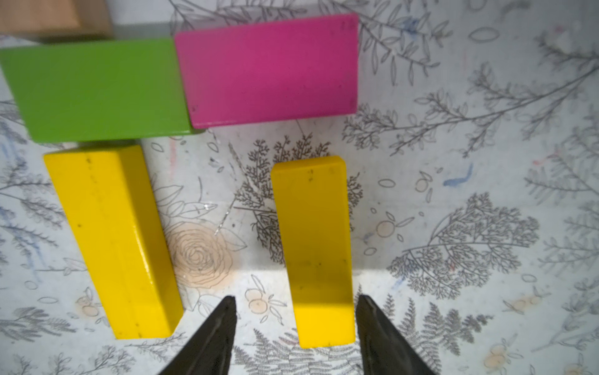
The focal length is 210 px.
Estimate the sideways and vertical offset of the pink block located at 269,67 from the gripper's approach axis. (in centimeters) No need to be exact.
left 1 centimeter, then up 9 centimeters
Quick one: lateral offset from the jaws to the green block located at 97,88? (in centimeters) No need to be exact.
left 7 centimeters
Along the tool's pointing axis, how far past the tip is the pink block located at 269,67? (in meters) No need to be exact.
0.02 meters
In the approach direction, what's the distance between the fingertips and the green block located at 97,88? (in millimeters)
16 millimeters
